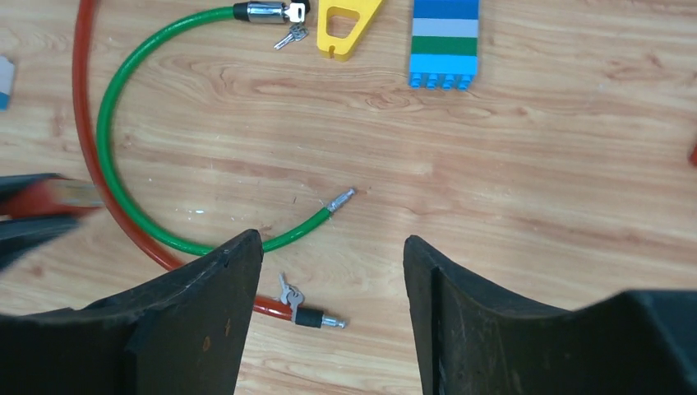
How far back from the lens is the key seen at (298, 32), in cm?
Roughly 39.2 centimetres
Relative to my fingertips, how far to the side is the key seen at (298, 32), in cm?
Left 4.7 centimetres
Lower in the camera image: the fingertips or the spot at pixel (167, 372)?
The spot at pixel (167, 372)
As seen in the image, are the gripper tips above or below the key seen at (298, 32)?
Below
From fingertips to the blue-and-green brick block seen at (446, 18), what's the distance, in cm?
Roughly 29.6 centimetres
